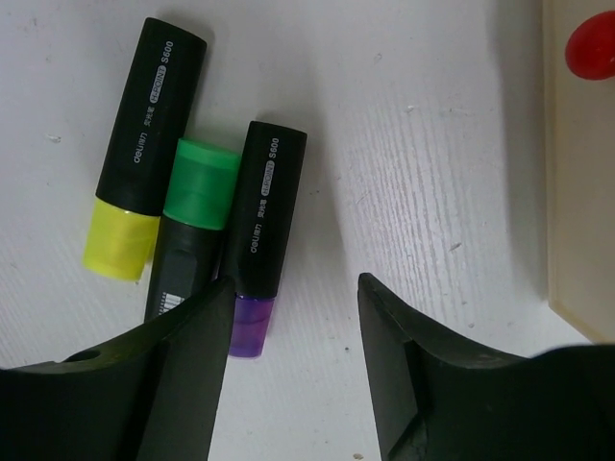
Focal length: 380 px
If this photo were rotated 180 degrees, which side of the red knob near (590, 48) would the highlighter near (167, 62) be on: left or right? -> right
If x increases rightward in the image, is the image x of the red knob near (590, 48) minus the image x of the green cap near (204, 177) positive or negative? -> positive
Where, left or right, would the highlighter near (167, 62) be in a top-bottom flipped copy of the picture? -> left
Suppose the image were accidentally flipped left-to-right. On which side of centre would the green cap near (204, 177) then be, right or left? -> right
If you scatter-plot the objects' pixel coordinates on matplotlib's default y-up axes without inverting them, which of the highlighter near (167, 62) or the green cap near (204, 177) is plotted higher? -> the green cap
